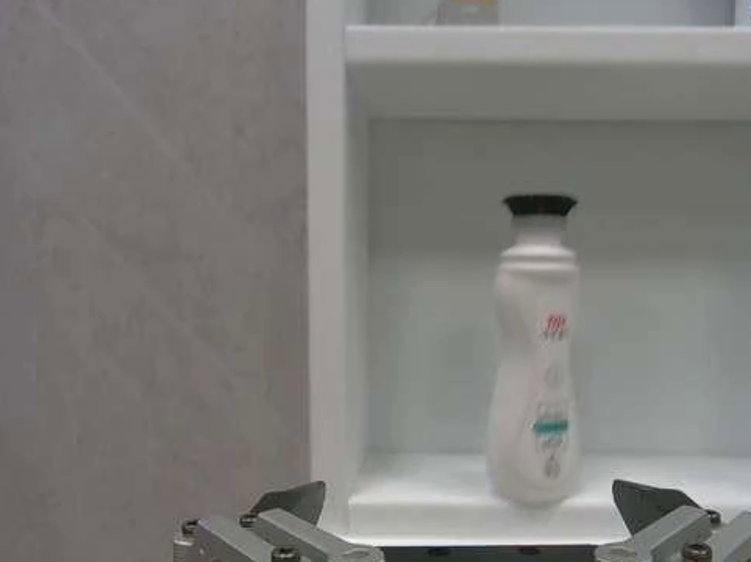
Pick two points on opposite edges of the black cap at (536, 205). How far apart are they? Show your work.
Real size ≈ 3.2 cm
Opposite edges: (506, 205), (575, 205)
Size in pixels = 575 - 506 = 69 px
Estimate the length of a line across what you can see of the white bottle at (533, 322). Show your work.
Real size ≈ 14.6 cm
Opposite edges: (533, 195), (533, 503)
Size in pixels = 503 - 195 = 308 px
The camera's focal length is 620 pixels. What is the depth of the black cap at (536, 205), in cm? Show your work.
Distance from the camera = focal length * real size / size in pixels = 620 * 3.2 / 69 = 28.8 cm
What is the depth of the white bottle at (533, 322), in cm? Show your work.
Distance from the camera = focal length * real size / size in pixels = 620 * 14.6 / 308 = 29.4 cm
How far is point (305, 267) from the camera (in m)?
0.38
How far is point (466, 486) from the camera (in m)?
0.33
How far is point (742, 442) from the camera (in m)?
0.39
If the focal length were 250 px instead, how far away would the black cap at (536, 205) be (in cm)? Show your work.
Distance from the camera = focal length * real size / size in pixels = 250 * 3.2 / 69 = 11.6 cm
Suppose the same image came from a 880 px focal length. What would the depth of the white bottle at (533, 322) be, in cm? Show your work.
Distance from the camera = focal length * real size / size in pixels = 880 * 14.6 / 308 = 41.7 cm
